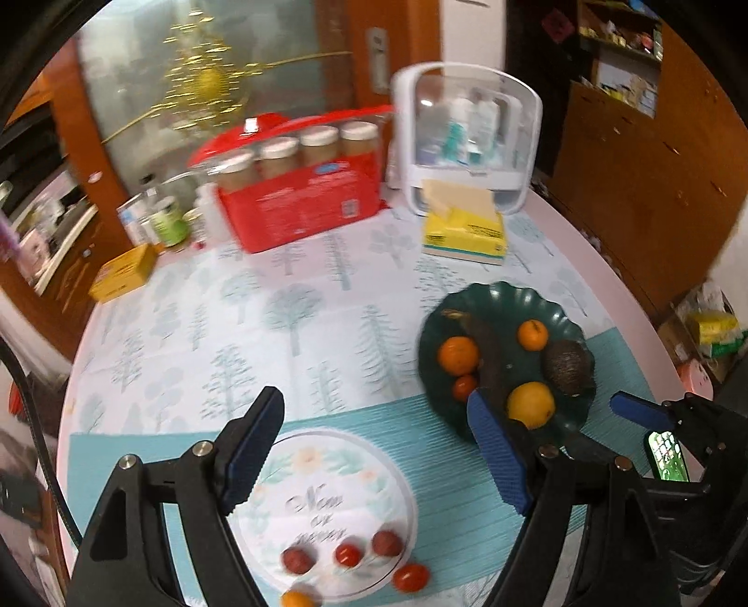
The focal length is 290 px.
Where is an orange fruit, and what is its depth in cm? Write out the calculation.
Position in the image: (458, 355)
Endpoints: (444, 341), (473, 370)
Size in pixels = √((473 − 444)² + (370 − 341)²) = 41 px
True size ≈ 4.6 cm
Depth = focal length × true size / size in pixels = 290 × 4.6 / 41 = 32.5 cm
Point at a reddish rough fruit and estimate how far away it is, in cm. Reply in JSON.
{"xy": [385, 542], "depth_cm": 19.9}
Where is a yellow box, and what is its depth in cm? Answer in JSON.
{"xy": [128, 271], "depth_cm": 44.2}
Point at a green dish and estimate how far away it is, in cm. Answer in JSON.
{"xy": [502, 304], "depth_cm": 36.7}
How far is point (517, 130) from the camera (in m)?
0.382
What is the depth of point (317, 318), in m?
0.390
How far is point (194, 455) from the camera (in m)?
0.066
